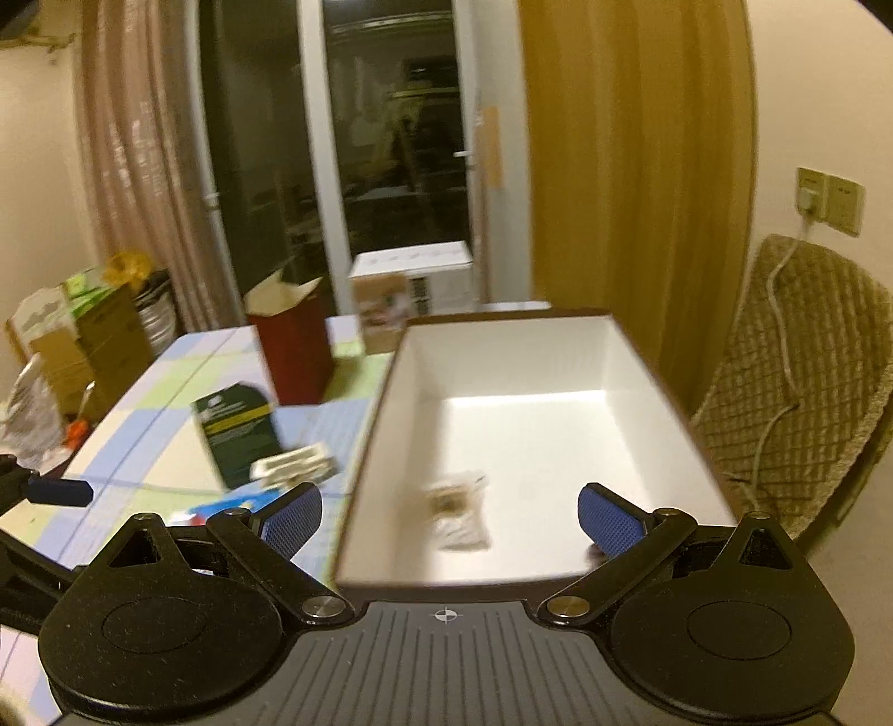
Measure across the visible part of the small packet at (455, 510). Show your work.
Real span ≈ 4.4 cm
Edges: (429, 512), (481, 509)
Span in pixels = √((481 - 429)² + (512 - 509)²) = 52 px
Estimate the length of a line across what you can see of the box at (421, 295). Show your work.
Real span ≈ 17.5 cm
Edges: (356, 304), (473, 289)
Span in pixels = √((473 - 356)² + (304 - 289)²) = 118 px
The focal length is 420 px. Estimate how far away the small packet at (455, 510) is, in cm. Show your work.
Distance = focal length · real span / span in pixels = 420 · 4.4 / 52 = 35.5 cm
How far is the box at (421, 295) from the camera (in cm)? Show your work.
Distance = focal length · real span / span in pixels = 420 · 17.5 / 118 = 62.3 cm
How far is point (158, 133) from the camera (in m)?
1.150
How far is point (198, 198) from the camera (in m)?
1.463
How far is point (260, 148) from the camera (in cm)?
155.5
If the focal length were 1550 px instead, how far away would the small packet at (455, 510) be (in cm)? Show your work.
Distance = focal length · real span / span in pixels = 1550 · 4.4 / 52 = 131.2 cm
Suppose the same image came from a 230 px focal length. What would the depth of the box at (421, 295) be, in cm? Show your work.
Distance = focal length · real span / span in pixels = 230 · 17.5 / 118 = 34.1 cm
